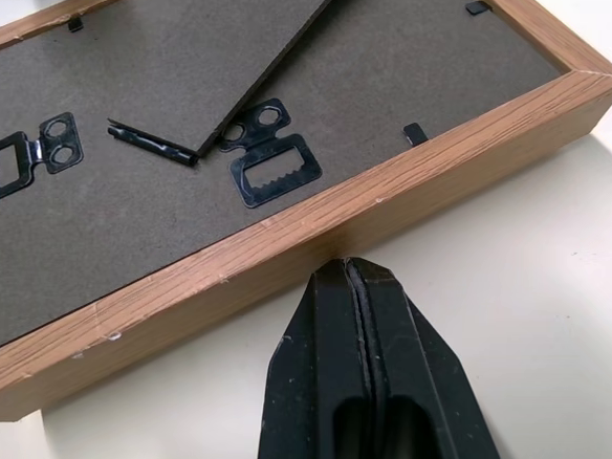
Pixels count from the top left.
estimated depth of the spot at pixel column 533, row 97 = 0.101 metres
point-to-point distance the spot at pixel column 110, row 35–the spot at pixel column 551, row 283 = 0.152 metres
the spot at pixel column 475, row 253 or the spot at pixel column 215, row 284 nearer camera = the spot at pixel column 215, row 284
